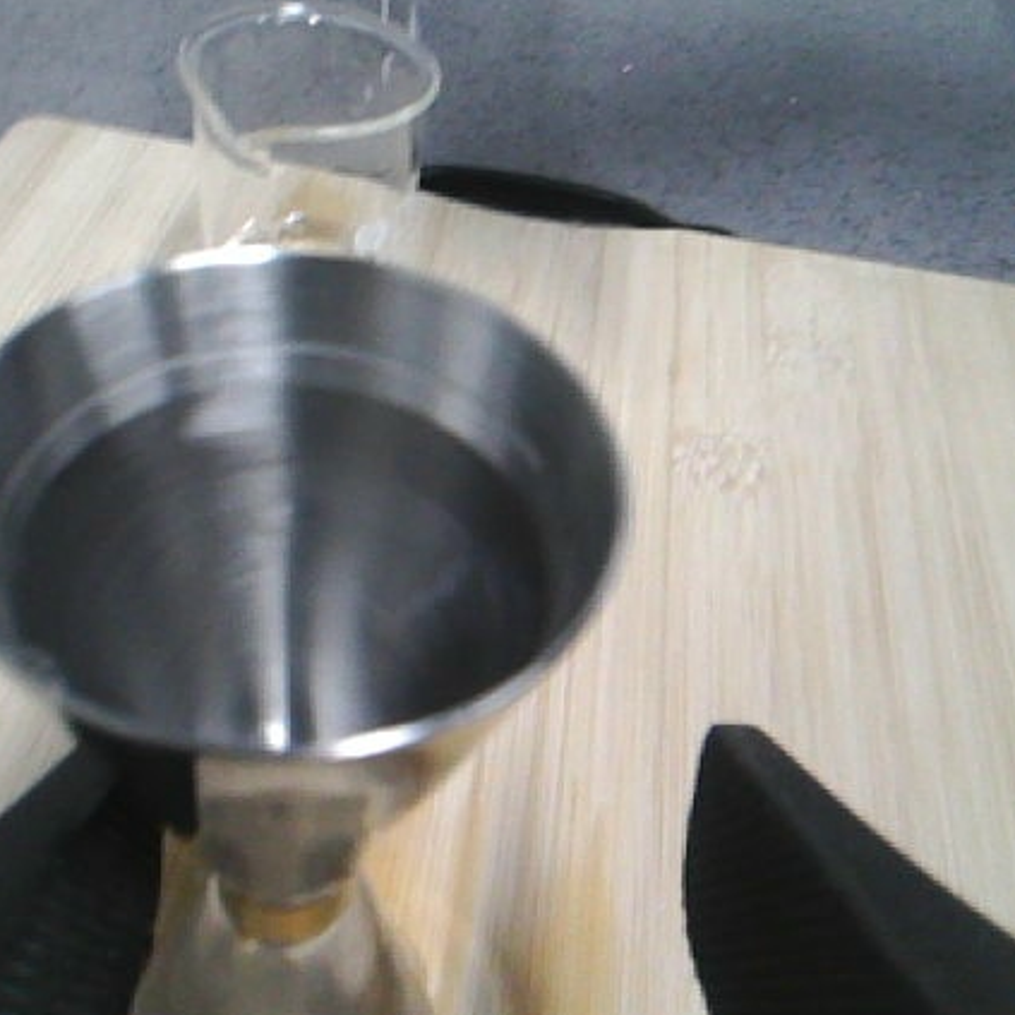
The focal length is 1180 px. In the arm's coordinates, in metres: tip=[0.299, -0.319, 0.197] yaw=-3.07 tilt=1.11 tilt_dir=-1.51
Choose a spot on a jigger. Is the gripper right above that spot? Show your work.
Jigger: at (277, 512)
Going straight down, the gripper lands at: (431, 801)
Gap right in the picture ≈ -0.016 m
Gap up in the picture ≈ 0.014 m
Picture right, in the arm's axes = (cos(yaw), sin(yaw)) = (cos(-3.07), sin(-3.07)) = (-0.997, -0.072)
Picture up, in the arm's axes = (-sin(yaw), cos(yaw)) = (0.072, -0.997)
Move = gap right * picture right + gap up * picture up = -0.016 * (-0.997, -0.072) + 0.014 * (0.072, -0.997) = (0.017, -0.013) m
Goal = tip + move = (0.299, -0.319) + (0.017, -0.013) = (0.316, -0.332) m
Distance to move = sqrt(0.017^2 + (-0.013)^2) = 0.021 m
Lined up (within 0.02 m)? 0.021 >= 0.02, so no
